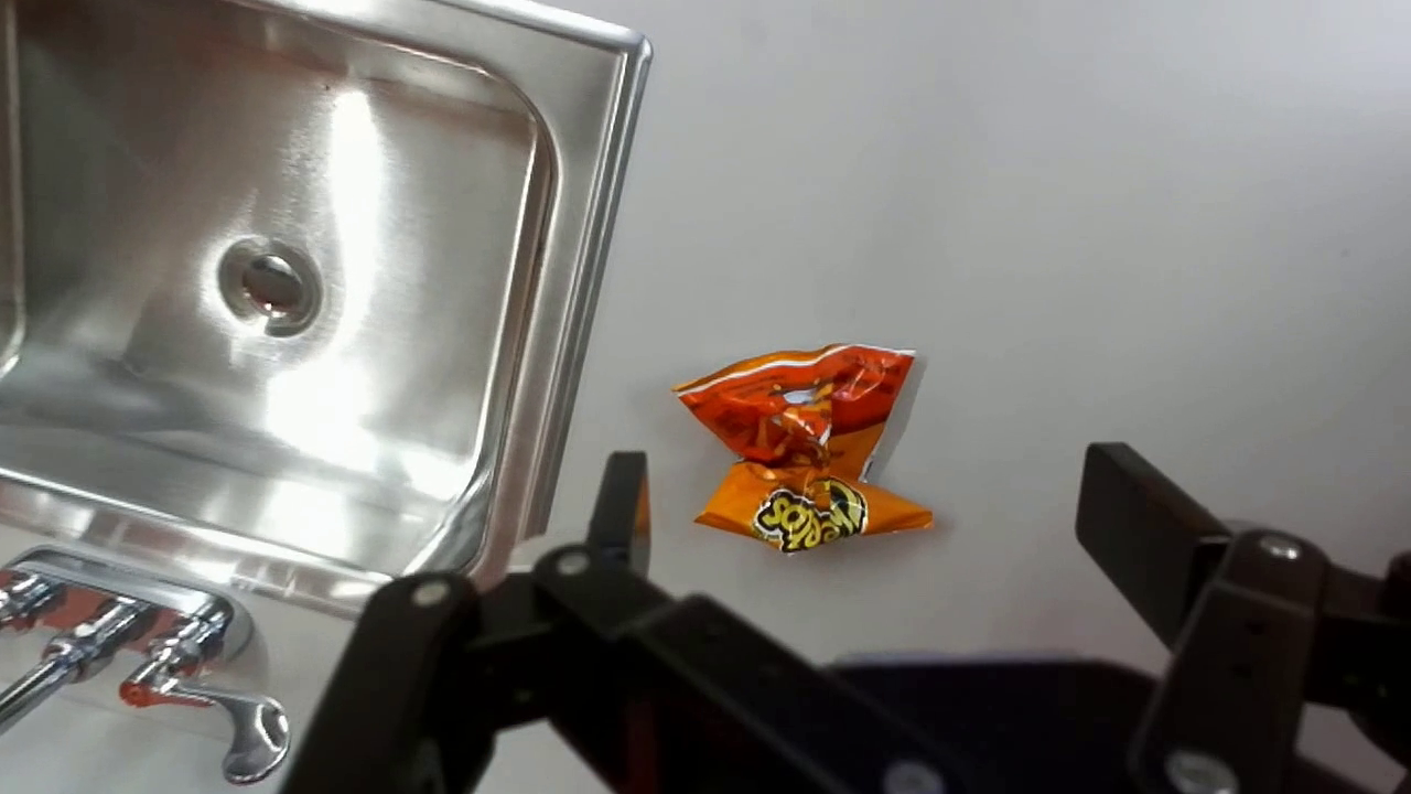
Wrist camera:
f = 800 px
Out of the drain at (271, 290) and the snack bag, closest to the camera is the snack bag.
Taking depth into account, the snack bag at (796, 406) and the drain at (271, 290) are 38.4 centimetres apart.
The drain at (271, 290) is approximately 7.2 centimetres in width.
